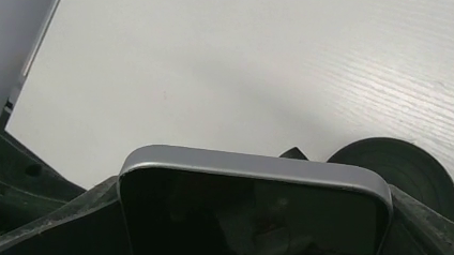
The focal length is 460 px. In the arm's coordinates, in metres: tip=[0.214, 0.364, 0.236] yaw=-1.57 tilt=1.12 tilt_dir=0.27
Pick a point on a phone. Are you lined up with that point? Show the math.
Phone: at (256, 228)
Spot straight below the gripper: (253, 192)
Gap right in the image ≈ 0.015 m
Gap up in the image ≈ -0.011 m
Image right, in the arm's axes = (cos(yaw), sin(yaw)) = (cos(-1.57), sin(-1.57)) = (0.001, -1.000)
Image up, in the arm's axes = (-sin(yaw), cos(yaw)) = (1.000, 0.001)
Move = gap right × image right + gap up × image up = 0.015 × (0.001, -1.000) + (-0.011) × (1.000, 0.001) = (-0.011, -0.015) m
New position = tip + move = (0.214, 0.364) + (-0.011, -0.015) = (0.203, 0.349) m
Distance to move = √((-0.011)² + (-0.015)²) = 0.019 m
Lined up (within 0.02 m)? 0.019 < 0.02, so yes
